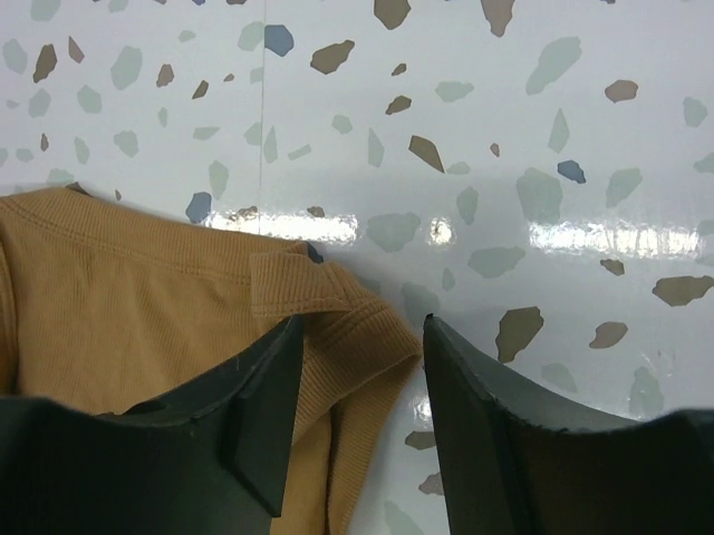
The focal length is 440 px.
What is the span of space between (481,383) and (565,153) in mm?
111

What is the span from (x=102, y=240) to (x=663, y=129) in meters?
0.240

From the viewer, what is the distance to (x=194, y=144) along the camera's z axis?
0.199 metres

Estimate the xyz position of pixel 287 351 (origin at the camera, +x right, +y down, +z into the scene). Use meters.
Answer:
(-0.021, 0.021, 0.120)

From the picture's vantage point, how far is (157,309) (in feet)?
0.675

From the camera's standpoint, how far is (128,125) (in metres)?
0.207

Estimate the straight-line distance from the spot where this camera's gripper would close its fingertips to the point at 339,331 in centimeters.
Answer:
1.6

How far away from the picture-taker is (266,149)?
7.49 inches

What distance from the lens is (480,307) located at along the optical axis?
173 millimetres

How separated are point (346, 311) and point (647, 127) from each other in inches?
4.95

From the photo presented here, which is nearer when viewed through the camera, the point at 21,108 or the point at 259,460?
the point at 259,460

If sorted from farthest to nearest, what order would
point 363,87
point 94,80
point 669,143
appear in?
point 94,80 → point 363,87 → point 669,143

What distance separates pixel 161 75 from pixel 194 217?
6.8 cm

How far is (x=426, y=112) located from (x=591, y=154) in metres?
0.063

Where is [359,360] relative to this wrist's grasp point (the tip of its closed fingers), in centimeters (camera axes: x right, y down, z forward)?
(-0.1, 1.4, 1.4)

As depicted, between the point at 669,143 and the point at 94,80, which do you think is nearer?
the point at 669,143

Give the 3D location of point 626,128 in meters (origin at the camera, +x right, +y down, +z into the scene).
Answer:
(0.093, -0.052, 0.155)

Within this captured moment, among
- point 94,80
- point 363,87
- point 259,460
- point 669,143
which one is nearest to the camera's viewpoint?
point 259,460

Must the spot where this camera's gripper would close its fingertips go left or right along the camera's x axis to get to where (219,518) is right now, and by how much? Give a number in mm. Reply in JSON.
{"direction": "left", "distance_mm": 23}

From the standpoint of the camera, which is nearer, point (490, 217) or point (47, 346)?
point (490, 217)

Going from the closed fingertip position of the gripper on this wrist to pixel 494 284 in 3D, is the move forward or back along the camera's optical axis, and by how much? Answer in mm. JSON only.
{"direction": "forward", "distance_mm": 21}

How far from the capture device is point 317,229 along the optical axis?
0.187 m

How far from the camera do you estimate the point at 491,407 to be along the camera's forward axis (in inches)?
2.89

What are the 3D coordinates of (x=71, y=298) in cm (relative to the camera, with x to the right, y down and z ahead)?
(-14.8, 1.2, 21.8)

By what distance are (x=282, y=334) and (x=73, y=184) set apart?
0.169 m

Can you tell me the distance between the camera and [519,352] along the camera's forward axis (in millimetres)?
170

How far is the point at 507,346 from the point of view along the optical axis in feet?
0.562
